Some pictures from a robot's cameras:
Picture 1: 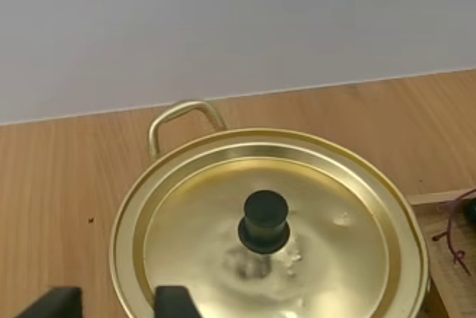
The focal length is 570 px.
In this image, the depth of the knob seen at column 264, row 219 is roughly 28.9 centimetres.
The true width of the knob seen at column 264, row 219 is 2.6 centimetres.
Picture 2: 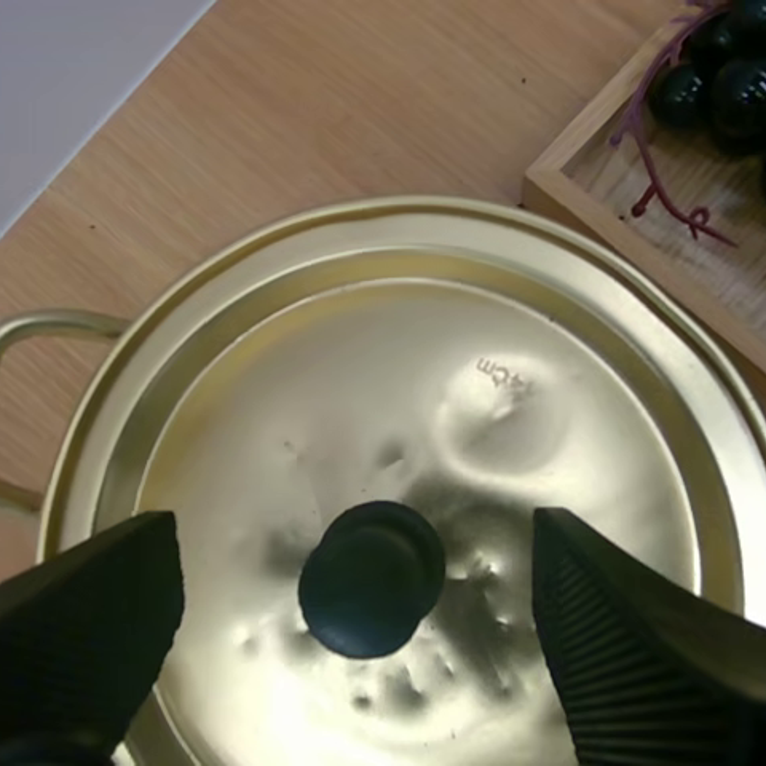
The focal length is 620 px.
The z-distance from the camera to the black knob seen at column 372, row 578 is 11.1 centimetres.
